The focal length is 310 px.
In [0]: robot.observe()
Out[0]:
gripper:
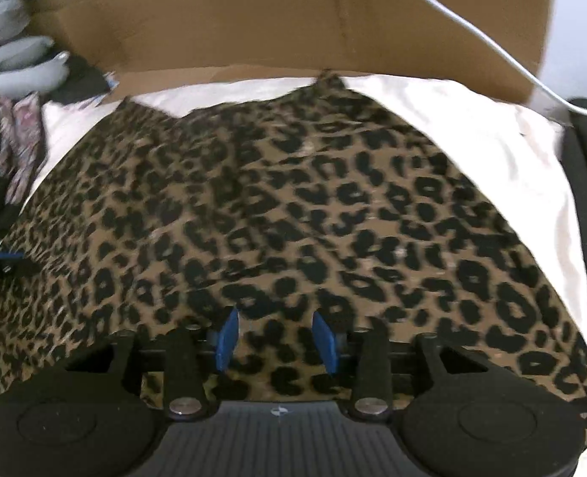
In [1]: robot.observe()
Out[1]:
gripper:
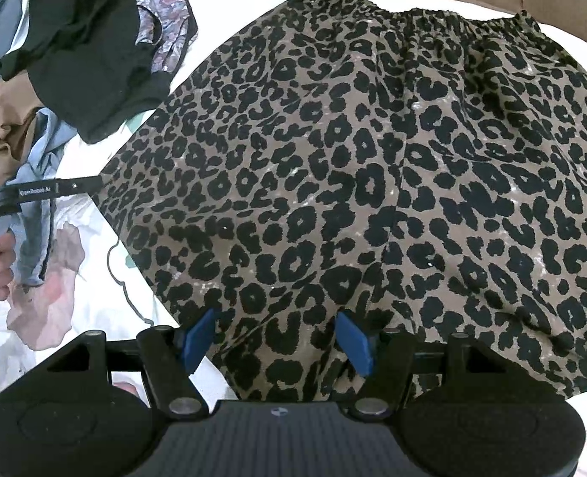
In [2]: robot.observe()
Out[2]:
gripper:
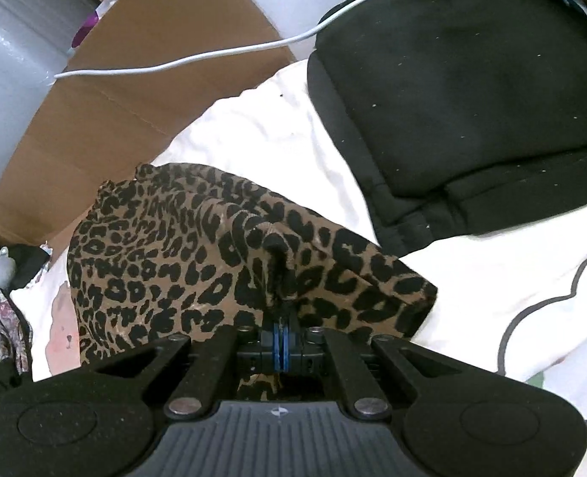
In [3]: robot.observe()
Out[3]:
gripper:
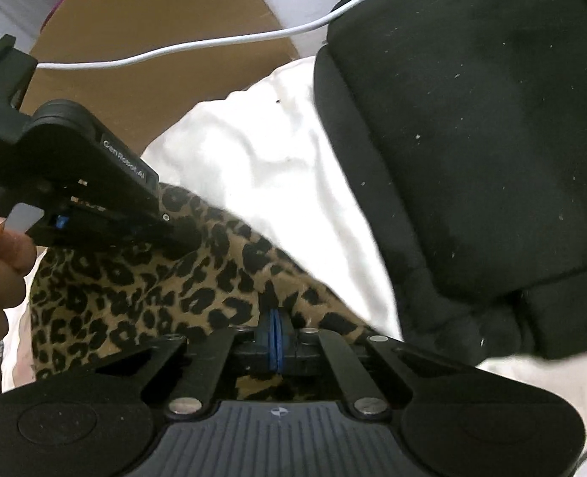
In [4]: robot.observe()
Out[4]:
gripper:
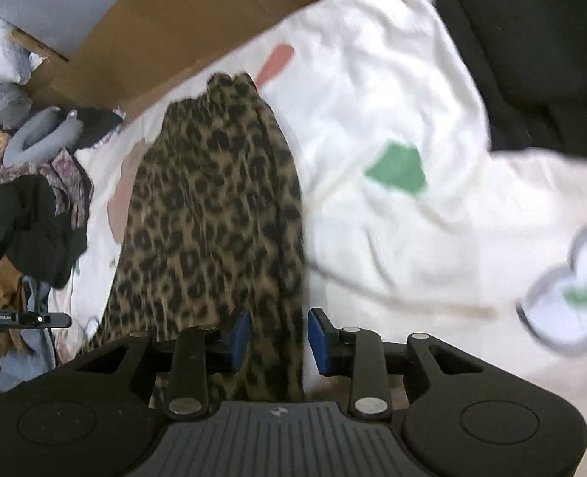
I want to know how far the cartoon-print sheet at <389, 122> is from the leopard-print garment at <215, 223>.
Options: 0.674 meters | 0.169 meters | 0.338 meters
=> 0.169 meters
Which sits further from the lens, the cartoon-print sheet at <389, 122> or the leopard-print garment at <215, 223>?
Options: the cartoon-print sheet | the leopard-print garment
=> the leopard-print garment
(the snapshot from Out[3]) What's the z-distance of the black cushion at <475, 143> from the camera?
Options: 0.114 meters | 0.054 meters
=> 0.114 meters
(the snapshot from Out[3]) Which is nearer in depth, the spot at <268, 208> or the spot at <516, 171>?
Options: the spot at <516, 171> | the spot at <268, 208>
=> the spot at <516, 171>
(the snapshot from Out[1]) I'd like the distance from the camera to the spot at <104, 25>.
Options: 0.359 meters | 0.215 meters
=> 0.359 meters
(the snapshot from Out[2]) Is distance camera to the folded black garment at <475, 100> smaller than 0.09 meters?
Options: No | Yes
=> No
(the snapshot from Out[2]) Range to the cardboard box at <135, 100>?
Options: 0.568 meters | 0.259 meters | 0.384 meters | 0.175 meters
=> 0.384 meters
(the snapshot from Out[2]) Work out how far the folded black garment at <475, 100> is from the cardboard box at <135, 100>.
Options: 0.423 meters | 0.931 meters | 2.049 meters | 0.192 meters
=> 0.423 meters
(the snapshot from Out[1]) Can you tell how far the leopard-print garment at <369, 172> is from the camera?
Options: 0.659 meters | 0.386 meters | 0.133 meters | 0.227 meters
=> 0.227 meters
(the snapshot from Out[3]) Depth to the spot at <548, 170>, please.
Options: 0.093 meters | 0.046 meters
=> 0.093 meters
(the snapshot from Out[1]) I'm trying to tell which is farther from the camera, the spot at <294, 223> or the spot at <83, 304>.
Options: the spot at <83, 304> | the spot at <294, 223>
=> the spot at <83, 304>
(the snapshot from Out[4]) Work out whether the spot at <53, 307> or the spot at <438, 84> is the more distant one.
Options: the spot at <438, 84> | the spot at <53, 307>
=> the spot at <53, 307>
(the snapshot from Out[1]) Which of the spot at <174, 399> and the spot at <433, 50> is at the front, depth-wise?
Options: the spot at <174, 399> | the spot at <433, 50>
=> the spot at <174, 399>
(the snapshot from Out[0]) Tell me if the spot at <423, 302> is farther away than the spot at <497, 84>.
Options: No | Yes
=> No
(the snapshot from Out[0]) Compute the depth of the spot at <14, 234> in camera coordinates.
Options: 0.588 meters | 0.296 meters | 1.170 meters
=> 0.296 meters
